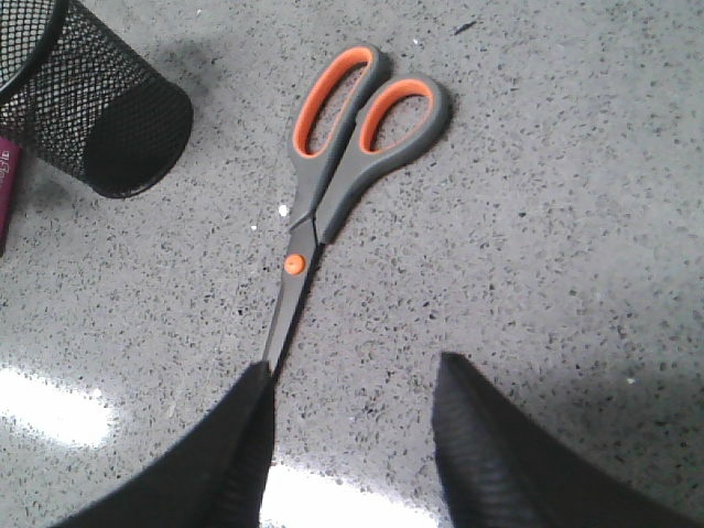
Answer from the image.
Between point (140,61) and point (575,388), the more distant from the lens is point (140,61).
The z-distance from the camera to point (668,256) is 7.9 in.
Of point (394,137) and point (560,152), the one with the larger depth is point (394,137).
